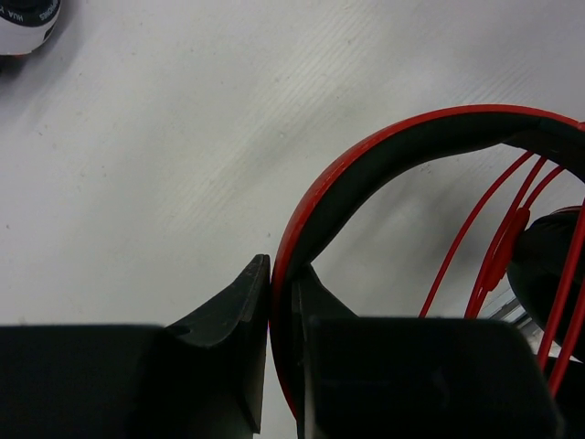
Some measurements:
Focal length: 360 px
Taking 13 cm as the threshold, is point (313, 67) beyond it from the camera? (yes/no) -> Yes
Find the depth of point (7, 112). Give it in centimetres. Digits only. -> 27.3
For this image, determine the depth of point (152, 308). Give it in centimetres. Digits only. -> 30.6
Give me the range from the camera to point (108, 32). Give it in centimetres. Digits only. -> 25.4
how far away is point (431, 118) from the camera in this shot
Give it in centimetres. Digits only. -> 12.2
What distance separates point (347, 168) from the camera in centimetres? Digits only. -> 12.1
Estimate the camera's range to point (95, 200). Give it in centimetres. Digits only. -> 28.6
